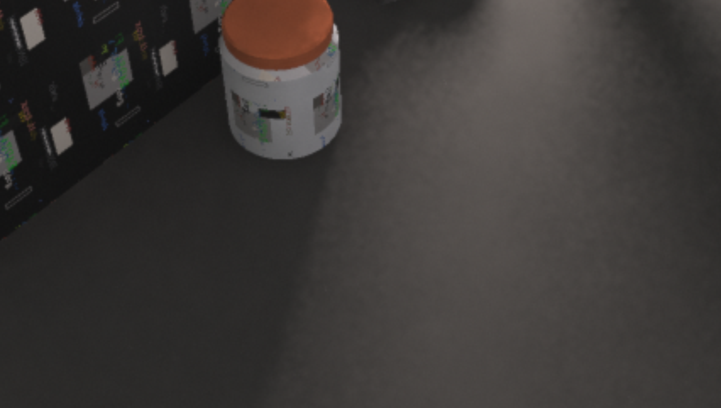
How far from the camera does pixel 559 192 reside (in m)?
0.962

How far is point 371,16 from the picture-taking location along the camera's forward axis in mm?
1082

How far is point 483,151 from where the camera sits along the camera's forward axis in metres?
0.987

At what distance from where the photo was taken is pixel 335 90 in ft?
3.153

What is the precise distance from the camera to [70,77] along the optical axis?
2.972 ft

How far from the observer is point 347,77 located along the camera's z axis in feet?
3.408

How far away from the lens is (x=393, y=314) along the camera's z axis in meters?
0.897

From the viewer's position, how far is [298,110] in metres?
0.941
